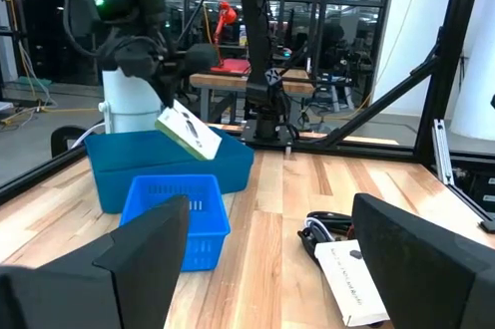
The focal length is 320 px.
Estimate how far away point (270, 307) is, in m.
0.316
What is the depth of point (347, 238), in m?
0.415
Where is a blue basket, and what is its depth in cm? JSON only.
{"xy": [153, 188], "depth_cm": 45.4}
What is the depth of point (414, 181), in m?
0.648
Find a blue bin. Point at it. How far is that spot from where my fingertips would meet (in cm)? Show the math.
Where the fingertips would meet: pixel (274, 209), depth ~ 11.0 cm
Blue bin: pixel (130, 155), depth ~ 61.8 cm
Forward = object depth - fingertip depth = 61.8 - 11.0 = 50.8 cm
Right of the fingertips ~ -22.9 cm
Down from the fingertips ~ -1.5 cm
Straight-line distance = sqrt(forward**2 + right**2 + down**2) = sqrt(50.8**2 + (-22.9)**2 + (-1.5)**2) = 55.7 cm
